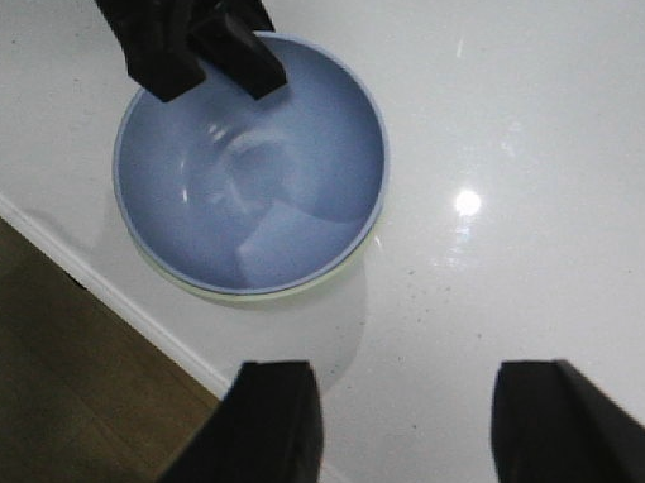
The blue bowl measures 13.5 cm across.
